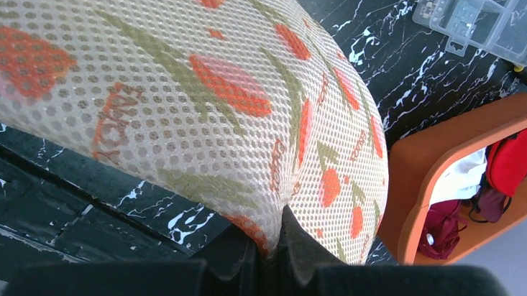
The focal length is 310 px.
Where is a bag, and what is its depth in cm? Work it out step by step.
Pixel: (438, 241)
Edges: (434, 258), (453, 199)
Apparent span = √((453 - 434)² + (258 - 199)²) = 62 px
Physical span ≈ 11.5 cm
Distance = focal length · physical span / apparent span = 310 · 11.5 / 62 = 57.5 cm
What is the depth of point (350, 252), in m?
0.196
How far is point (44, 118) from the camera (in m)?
0.080
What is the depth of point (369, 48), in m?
0.374
